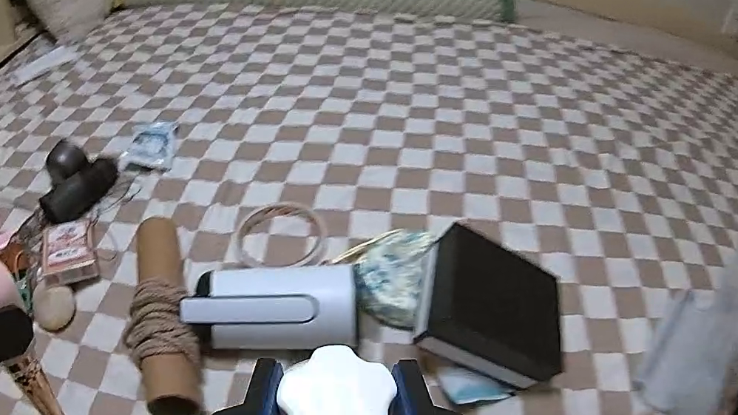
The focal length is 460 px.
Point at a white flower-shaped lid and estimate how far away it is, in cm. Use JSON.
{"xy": [336, 396], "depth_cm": 10.1}
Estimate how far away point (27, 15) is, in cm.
75.7
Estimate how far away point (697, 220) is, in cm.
46.7
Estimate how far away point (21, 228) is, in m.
0.43
